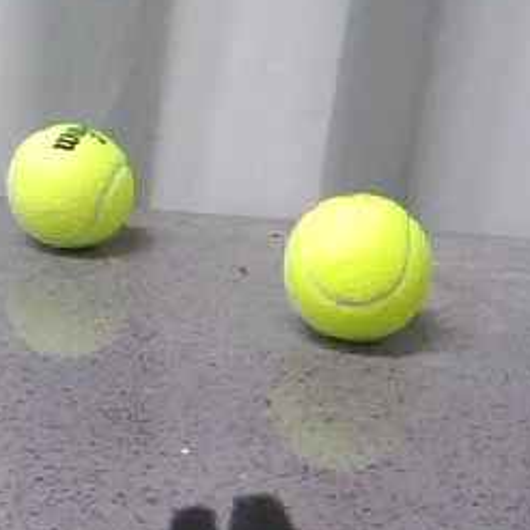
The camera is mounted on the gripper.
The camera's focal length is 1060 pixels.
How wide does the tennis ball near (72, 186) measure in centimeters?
6.7
